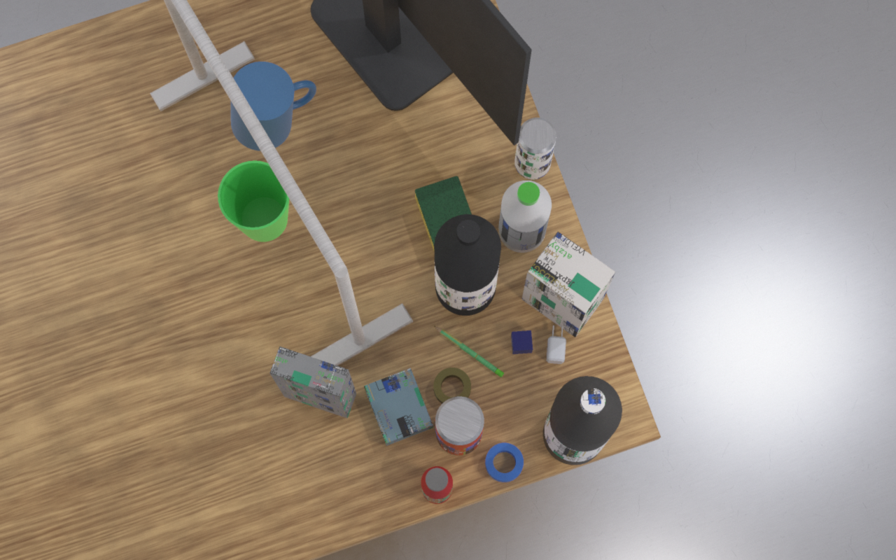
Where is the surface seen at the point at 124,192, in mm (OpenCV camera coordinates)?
(-475, -128, 2375)

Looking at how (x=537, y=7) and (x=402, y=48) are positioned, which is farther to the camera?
(x=537, y=7)

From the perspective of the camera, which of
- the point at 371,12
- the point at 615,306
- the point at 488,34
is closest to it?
the point at 488,34

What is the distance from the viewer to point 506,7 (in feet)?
10.73

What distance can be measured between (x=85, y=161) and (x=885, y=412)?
1595mm

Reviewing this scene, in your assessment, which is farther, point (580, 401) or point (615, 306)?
point (615, 306)

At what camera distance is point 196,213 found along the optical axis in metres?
2.37

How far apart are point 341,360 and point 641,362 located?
956 mm

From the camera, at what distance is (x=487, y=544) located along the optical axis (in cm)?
302.8

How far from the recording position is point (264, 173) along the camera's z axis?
80.47 inches

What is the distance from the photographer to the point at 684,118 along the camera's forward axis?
126.69 inches

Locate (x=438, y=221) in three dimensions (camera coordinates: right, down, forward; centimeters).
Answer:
(-1.4, -8.4, 232.5)

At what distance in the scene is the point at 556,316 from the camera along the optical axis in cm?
228.5

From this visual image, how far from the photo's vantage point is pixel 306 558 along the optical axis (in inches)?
88.82

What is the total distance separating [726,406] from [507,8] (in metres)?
0.91

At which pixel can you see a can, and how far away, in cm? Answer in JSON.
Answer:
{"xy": [535, 148], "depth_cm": 225.1}

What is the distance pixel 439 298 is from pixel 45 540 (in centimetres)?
64.8

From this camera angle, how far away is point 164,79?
95.09 inches
